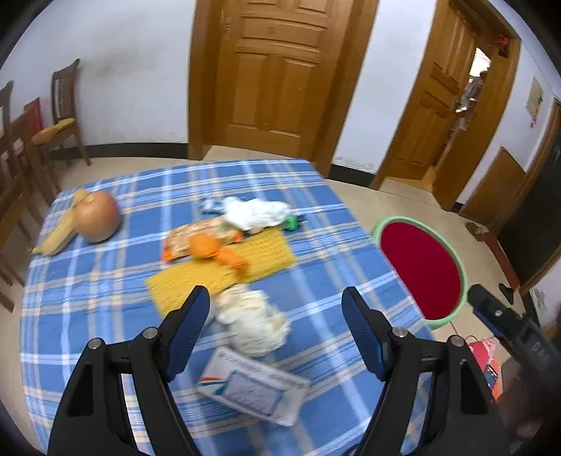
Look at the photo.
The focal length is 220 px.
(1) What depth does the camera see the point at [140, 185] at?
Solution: About 315 millimetres from the camera.
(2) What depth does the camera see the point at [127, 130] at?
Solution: About 1152 millimetres from the camera.
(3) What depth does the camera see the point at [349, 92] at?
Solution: About 999 millimetres from the camera.
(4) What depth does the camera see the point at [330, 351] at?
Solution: About 196 millimetres from the camera.
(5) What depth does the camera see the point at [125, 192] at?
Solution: About 296 millimetres from the camera.
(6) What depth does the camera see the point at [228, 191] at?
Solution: About 340 millimetres from the camera.
